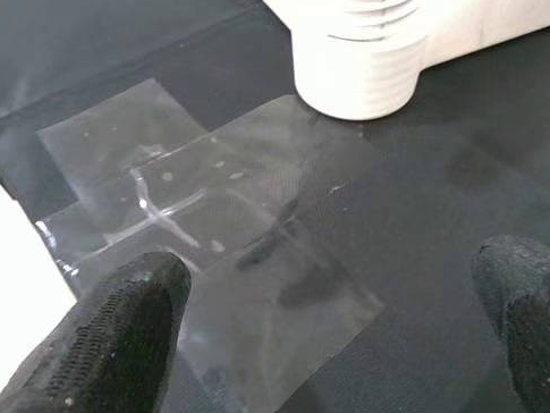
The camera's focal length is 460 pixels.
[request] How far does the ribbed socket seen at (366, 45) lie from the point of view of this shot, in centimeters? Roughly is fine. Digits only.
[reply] 20
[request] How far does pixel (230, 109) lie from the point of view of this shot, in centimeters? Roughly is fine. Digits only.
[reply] 25
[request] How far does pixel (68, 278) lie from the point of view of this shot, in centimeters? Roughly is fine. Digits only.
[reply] 20
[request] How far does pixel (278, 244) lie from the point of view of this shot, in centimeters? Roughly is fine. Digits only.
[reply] 20
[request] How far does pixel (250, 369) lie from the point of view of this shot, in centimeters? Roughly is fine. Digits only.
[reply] 17
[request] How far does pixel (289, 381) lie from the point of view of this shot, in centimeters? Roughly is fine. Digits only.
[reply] 16
